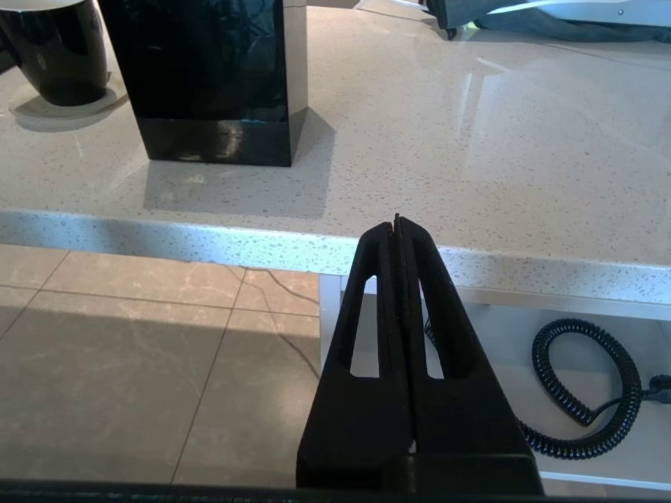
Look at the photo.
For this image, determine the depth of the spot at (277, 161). 37.4 cm
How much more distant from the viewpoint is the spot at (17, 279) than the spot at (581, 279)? 102.0 cm
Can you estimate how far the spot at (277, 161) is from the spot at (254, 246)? 9.1 cm
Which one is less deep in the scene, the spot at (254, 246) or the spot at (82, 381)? the spot at (254, 246)
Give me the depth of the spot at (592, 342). 59.1 cm
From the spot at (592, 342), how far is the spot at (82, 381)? 109.4 cm
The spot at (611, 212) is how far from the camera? 32.4 cm
